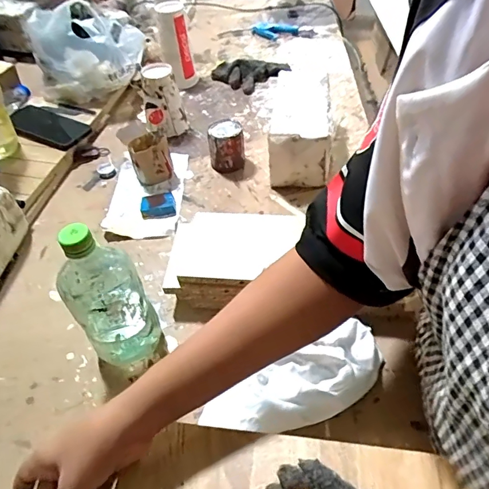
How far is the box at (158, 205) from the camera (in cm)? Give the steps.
Edge pixels: (140, 205), (176, 205)
Real span ~ 6.0 cm
Span in the image = 176 - 140 = 36 px
Focal length ~ 420 px
Depth = focal length * real span / span in the image = 420 * 6.0 / 36 = 70.0 cm
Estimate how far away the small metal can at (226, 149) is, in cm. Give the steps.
Edge pixels: (226, 119), (226, 173)
Real span ~ 10.0 cm
Span in the image = 173 - 119 = 54 px
Depth = focal length * real span / span in the image = 420 * 10.0 / 54 = 77.8 cm
